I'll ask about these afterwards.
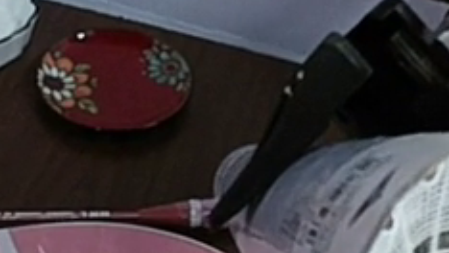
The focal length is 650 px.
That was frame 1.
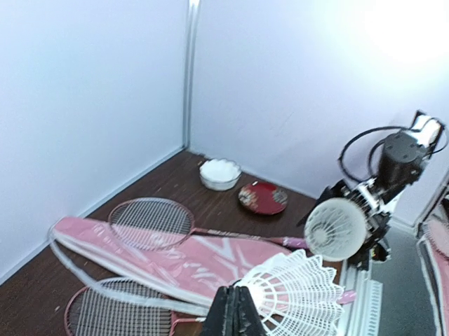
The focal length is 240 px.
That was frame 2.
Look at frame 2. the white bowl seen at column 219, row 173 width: 14cm
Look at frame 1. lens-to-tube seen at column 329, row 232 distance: 11cm
